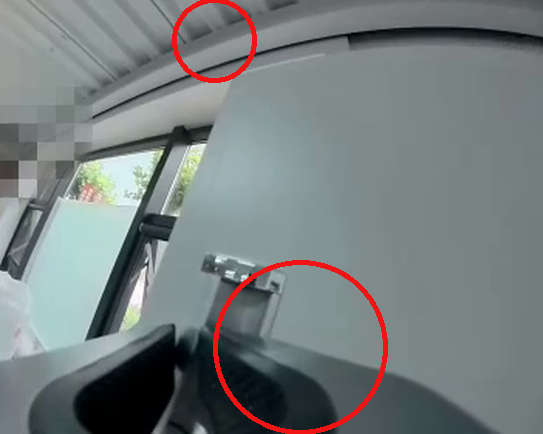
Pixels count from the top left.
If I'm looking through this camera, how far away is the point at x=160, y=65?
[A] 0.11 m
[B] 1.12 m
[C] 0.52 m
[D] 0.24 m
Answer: B
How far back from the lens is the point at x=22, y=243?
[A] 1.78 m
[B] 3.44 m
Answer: A
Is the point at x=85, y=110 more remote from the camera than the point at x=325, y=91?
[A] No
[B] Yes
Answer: B
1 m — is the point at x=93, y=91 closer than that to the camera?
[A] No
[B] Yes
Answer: A
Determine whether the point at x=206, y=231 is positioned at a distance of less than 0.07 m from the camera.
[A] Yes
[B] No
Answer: B
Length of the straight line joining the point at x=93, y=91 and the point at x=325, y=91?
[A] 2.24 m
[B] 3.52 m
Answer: A
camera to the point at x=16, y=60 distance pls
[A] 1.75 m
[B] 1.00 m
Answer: B
